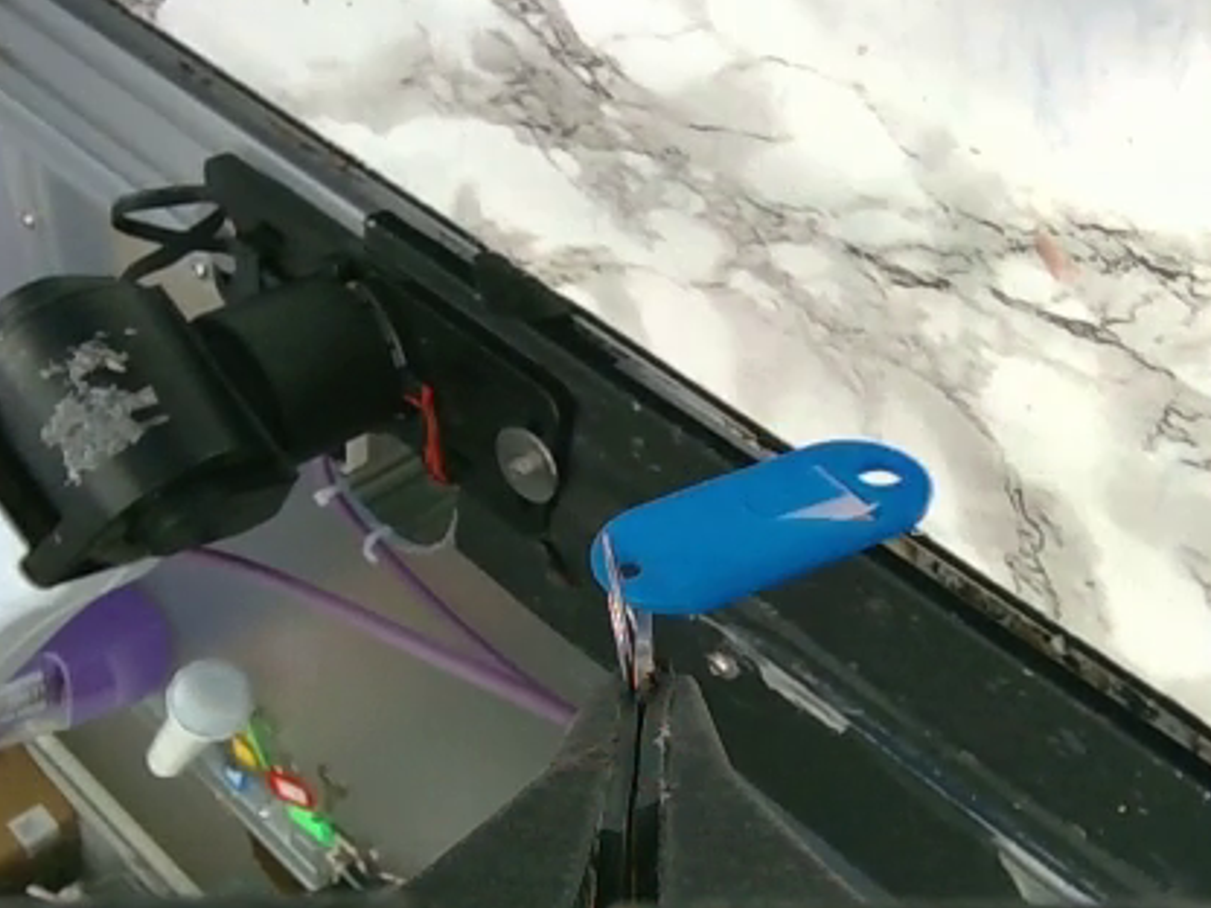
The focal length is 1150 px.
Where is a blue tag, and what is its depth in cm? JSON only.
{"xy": [796, 513], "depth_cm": 14.5}
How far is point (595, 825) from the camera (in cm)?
9.6
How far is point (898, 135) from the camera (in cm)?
27.3
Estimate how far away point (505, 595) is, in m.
0.478
